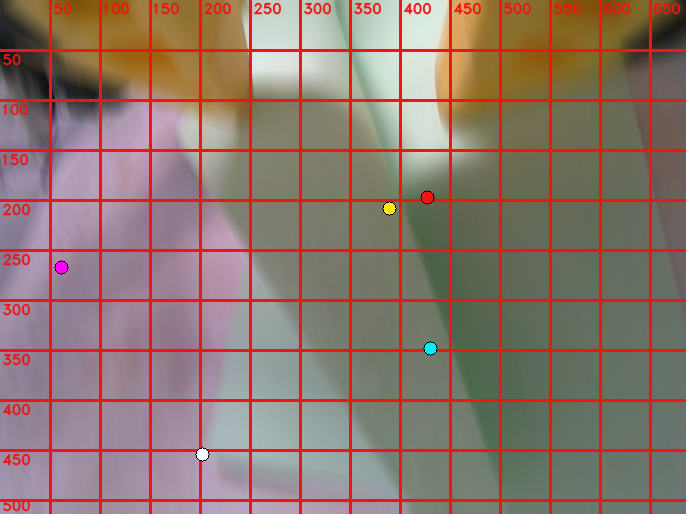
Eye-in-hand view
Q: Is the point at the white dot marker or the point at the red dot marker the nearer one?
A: The point at the red dot marker, it seems.
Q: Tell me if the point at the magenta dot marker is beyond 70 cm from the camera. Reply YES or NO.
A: NO.
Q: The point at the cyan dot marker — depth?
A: Roughly 6.8 cm from the viewpoint.
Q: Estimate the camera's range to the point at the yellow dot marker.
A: Its depth is about 8.1 cm.
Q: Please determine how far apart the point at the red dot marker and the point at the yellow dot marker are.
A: Roughly 1.1 cm.
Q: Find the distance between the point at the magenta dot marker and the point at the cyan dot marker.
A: About 33.5 cm, straight-line.
